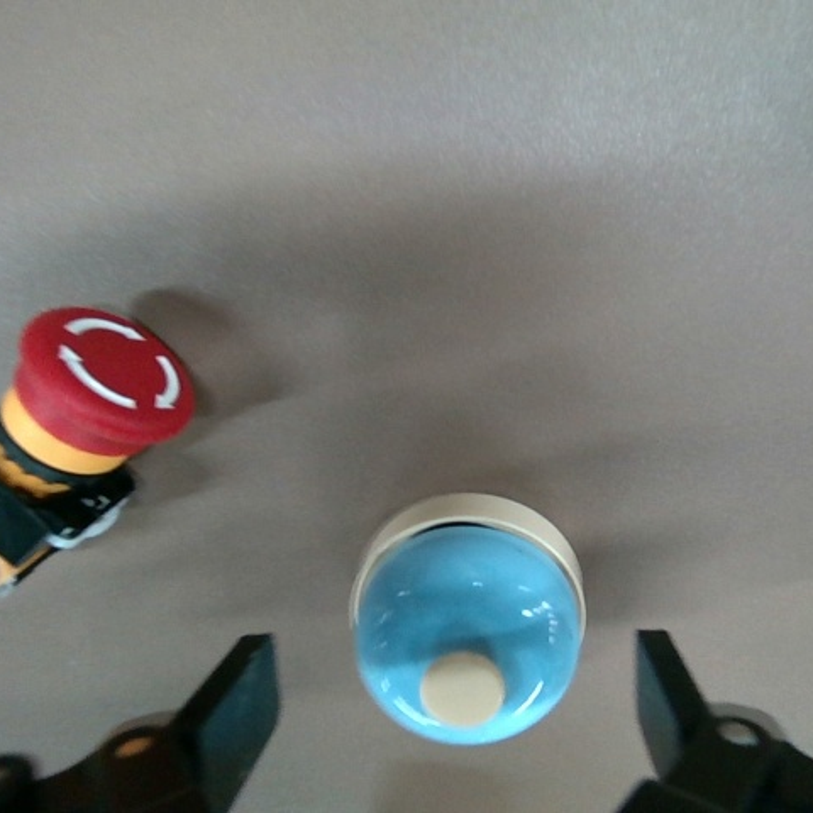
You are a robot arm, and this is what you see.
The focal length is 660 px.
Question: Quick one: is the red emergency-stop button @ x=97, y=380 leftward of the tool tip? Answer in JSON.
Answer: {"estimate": true}

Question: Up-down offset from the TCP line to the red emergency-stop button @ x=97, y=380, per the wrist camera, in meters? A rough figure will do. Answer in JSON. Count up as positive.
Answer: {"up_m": 0.07}

